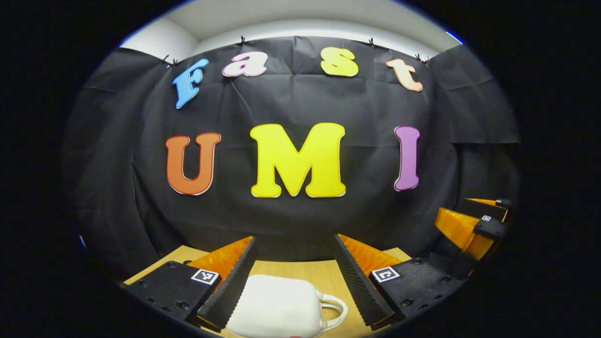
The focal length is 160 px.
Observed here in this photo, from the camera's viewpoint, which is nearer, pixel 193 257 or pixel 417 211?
pixel 193 257

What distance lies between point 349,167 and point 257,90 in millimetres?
513

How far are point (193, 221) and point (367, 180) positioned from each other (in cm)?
75.4

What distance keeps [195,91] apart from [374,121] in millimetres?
856

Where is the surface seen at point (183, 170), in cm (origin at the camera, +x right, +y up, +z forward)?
(-51.4, -0.4, 54.2)

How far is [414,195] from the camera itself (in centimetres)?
57.0

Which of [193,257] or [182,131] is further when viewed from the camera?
[182,131]

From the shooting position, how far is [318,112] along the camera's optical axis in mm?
559

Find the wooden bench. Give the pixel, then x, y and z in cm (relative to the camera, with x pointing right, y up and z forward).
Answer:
(298,271), at (-0.4, -45.6, 48.6)

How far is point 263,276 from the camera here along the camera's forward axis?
43.7 centimetres

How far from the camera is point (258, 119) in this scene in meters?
0.551

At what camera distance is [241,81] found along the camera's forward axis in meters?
0.557

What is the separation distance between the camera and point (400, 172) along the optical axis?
21.95 inches

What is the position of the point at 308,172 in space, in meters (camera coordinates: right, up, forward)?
(0.028, -0.016, 0.549)

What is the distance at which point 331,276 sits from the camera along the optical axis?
1.453 feet

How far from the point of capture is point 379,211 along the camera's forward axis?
22.04 inches

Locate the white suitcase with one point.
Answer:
(273, 308)

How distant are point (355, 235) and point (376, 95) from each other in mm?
707
